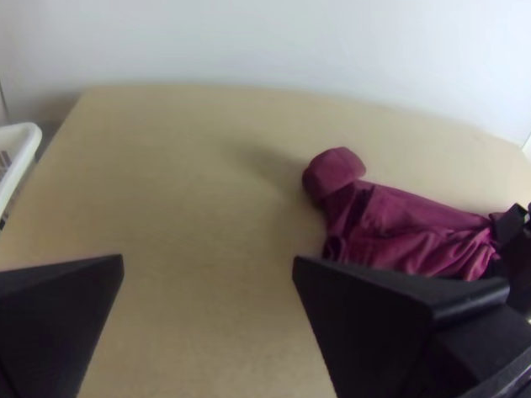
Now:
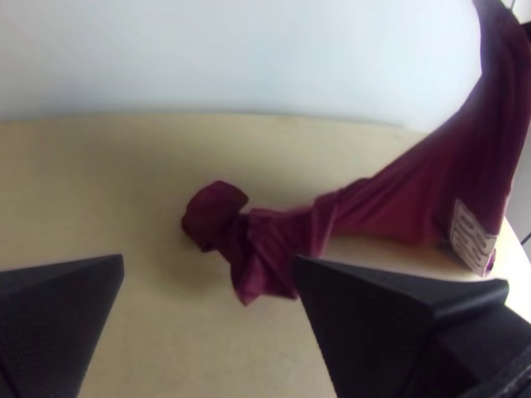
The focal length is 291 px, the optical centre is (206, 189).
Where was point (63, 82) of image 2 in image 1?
[171, 54]
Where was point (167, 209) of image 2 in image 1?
[282, 168]
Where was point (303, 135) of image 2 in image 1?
[396, 123]
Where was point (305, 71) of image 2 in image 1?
[396, 66]
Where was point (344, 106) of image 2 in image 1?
[429, 105]
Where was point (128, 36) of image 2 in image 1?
[238, 16]
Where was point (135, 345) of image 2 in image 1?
[249, 285]
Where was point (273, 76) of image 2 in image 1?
[368, 68]
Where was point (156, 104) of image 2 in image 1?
[259, 84]
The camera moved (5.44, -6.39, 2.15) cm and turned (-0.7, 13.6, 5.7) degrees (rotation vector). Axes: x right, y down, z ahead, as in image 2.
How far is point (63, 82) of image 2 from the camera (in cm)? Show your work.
Same point in image 1: (171, 54)
Lens distortion: too large to triangulate
Depth by eye ≈ 50.6 cm
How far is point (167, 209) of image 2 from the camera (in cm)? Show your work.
Same point in image 1: (282, 168)
Lens distortion: small
Corrected for the turn = (282, 168) rotated by (0.7, -13.6, -5.7) degrees = (209, 161)
Parallax in y = 161 − 209 = -48 px
Pixels from centre = 161 − 189 = -28 px
Depth = (focal length × move down − pixels from centre × move ahead) ÷ parallax = (291 × (-6.39) − (-28) × 2.15) ÷ (-48) = (-1859.49 − (-60.2)) ÷ (-48) = -1799.29 ÷ (-48) = 37.5 cm
